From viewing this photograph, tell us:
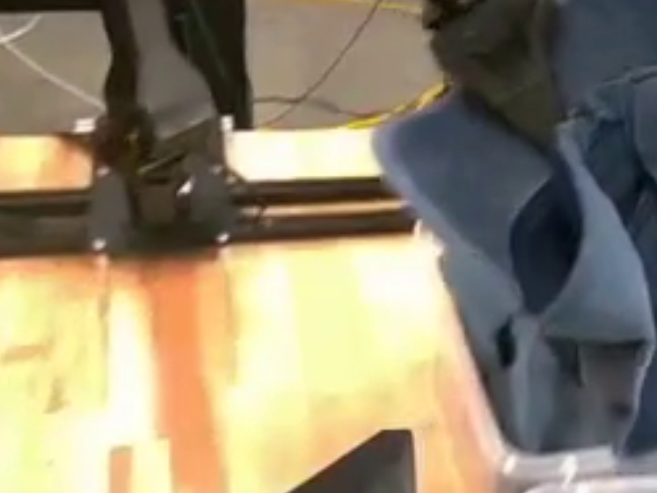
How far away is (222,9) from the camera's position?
1.209 metres

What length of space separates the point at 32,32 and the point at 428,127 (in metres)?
2.786

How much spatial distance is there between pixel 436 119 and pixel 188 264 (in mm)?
493

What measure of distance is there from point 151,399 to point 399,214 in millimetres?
315

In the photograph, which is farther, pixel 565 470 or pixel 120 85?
pixel 120 85

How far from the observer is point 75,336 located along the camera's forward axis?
78.2 cm

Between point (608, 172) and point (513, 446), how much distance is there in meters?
0.221

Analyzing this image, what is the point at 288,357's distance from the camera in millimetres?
764

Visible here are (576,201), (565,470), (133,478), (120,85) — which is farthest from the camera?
(120,85)

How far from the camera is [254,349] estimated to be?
0.772 meters

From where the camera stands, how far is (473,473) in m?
0.655

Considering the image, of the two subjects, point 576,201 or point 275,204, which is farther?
point 275,204

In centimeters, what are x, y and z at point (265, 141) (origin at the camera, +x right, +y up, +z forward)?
(-6.4, 11.5, 99.8)

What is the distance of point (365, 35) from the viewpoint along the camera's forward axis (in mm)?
3054

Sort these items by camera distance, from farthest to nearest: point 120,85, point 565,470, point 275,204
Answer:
point 275,204, point 120,85, point 565,470

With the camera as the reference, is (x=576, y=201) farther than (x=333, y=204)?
No

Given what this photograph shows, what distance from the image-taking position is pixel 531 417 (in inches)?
20.99

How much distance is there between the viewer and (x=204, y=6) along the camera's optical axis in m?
1.204

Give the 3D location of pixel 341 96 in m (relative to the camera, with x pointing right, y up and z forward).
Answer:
(0.053, 0.462, 2.746)

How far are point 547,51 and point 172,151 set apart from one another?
0.470m

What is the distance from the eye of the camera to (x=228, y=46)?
123.5cm

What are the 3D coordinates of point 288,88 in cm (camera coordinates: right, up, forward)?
(-10.6, 48.4, 277.0)
